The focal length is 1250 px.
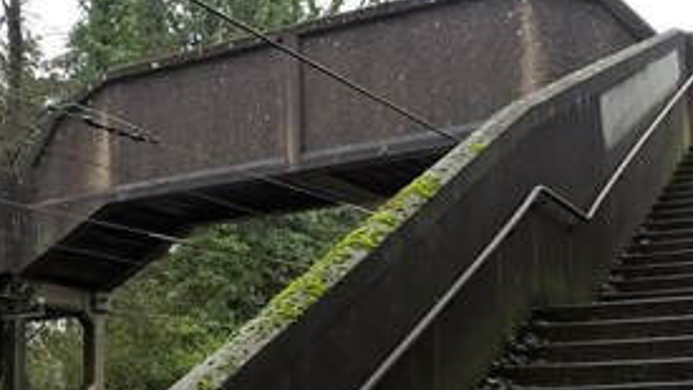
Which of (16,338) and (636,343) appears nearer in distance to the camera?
(636,343)

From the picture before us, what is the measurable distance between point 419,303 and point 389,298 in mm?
406

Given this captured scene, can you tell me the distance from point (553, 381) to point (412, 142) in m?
5.37

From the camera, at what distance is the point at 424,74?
1316cm

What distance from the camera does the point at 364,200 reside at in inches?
598

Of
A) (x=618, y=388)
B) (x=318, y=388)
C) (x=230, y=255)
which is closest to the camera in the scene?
(x=318, y=388)

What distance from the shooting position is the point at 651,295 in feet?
32.7

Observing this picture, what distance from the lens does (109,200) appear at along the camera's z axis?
1519 centimetres

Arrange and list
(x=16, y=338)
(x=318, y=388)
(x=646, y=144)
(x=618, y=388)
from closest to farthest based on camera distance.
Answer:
(x=318, y=388) → (x=618, y=388) → (x=646, y=144) → (x=16, y=338)

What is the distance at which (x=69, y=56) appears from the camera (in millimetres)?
29557

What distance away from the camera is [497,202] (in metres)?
8.47

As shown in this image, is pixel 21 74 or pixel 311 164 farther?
pixel 21 74

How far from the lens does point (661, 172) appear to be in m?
13.6

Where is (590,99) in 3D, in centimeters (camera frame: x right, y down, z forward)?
(208, -81, 1113)

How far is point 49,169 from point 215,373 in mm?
11086

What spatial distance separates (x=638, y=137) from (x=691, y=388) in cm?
573

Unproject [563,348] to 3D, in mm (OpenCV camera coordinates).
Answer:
(1425, 1022, 8448)

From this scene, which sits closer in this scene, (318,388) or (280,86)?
(318,388)

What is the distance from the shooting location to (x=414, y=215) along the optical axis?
7.09 meters

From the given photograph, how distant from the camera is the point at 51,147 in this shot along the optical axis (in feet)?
51.9

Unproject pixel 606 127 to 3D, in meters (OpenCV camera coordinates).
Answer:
(2.30, -0.60, 11.56)

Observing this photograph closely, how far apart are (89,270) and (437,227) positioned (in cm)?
1067

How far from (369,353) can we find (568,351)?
2403mm
